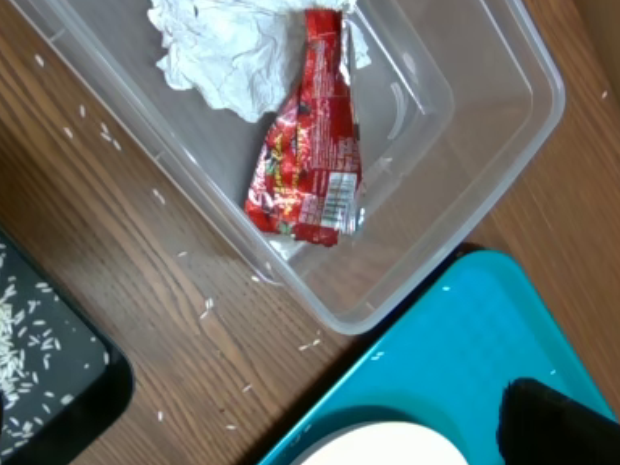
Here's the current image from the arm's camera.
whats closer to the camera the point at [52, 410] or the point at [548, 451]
The point at [548, 451]
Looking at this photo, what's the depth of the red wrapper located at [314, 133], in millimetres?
Roughly 311 millimetres
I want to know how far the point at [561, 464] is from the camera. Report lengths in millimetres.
Roughly 84 millimetres
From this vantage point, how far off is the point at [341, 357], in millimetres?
Roughly 372 millimetres
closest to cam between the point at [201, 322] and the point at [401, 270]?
The point at [401, 270]
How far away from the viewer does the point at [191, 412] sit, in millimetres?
Roughly 326 millimetres
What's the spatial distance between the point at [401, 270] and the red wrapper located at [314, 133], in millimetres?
Roughly 100 millimetres
